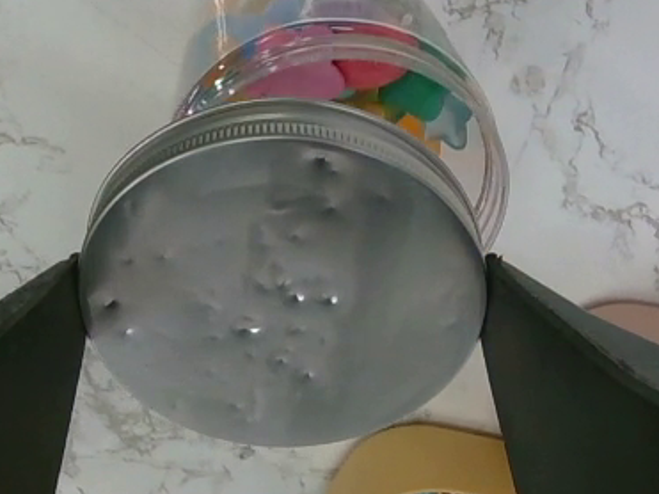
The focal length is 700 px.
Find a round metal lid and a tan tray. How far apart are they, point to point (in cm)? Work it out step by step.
Round metal lid: at (283, 283), depth ≈ 13.8 cm
Tan tray: at (416, 457), depth ≈ 34.6 cm
Offset in the image plane ≈ 13.2 cm
Depth offset = 34.6 - 13.8 = 20.8 cm
Straight-line distance = √(offset in the image plane² + depth offset²) = √(13.2² + 20.8²) = 24.6 cm
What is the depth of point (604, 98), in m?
0.266
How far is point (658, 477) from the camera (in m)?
0.076
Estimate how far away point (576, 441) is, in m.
0.098
